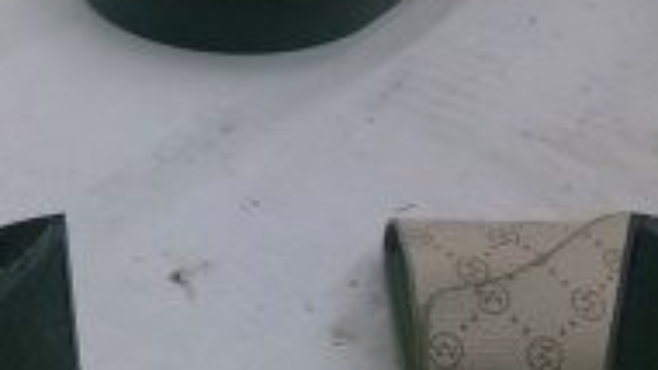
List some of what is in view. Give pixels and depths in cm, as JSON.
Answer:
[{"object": "pouch", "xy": [503, 312], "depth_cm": 18.3}]

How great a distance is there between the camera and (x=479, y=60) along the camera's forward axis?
1.098 ft

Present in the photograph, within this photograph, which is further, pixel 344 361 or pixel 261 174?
pixel 261 174

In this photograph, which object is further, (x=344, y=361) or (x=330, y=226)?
(x=330, y=226)

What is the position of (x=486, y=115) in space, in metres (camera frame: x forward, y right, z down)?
(0.302, 0.061, -0.026)

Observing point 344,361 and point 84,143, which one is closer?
point 344,361

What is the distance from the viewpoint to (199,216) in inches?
9.45

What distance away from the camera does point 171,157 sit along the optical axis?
26.2 centimetres

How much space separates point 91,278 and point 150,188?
43 mm

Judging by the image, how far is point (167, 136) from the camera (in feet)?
0.890

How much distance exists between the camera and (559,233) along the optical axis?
215 mm

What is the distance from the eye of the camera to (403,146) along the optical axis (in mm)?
281

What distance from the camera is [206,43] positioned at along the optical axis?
0.315 m

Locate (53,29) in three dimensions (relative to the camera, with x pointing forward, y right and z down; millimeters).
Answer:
(322, -119, -67)

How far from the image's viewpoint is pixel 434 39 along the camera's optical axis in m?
0.345

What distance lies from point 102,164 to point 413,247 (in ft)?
0.378

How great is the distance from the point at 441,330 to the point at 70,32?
22.0cm

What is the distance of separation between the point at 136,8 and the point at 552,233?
193 mm
